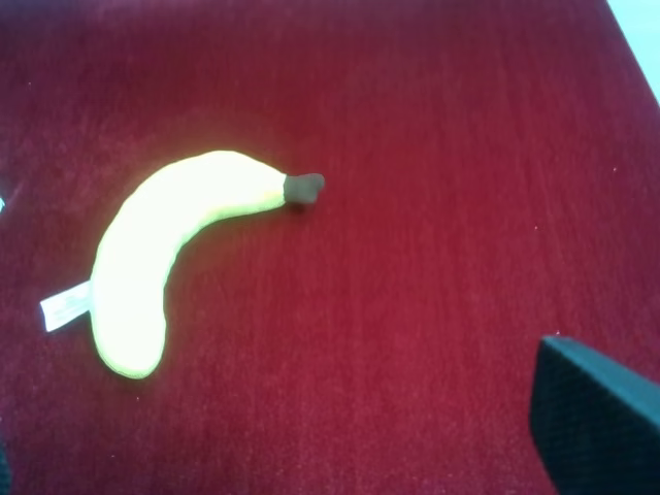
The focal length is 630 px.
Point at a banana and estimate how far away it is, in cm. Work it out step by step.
Position in the image: (202, 190)
Edges: (92, 334), (257, 161)
Apparent size = √((257 − 92)² + (334 − 161)²) = 239 px
Actual size ≈ 15.4 cm
Depth = focal length × actual size / apparent size = 630 × 15.4 / 239 = 40.6 cm
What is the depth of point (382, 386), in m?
0.365
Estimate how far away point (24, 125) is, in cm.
47.7
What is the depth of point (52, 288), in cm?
40.1
